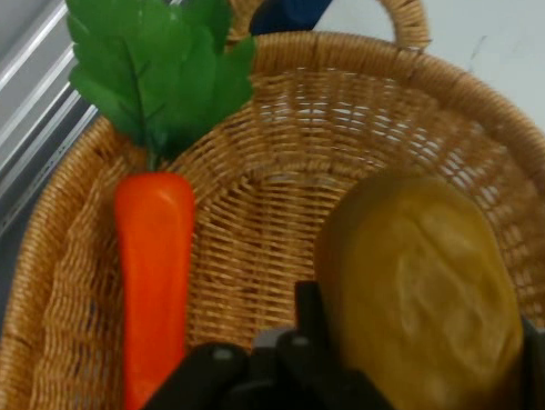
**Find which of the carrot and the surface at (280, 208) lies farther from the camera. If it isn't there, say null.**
The surface at (280, 208).

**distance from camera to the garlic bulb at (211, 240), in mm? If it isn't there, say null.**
null

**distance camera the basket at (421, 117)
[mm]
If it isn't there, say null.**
367 millimetres.

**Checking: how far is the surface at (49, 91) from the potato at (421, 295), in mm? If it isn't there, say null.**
328 millimetres.

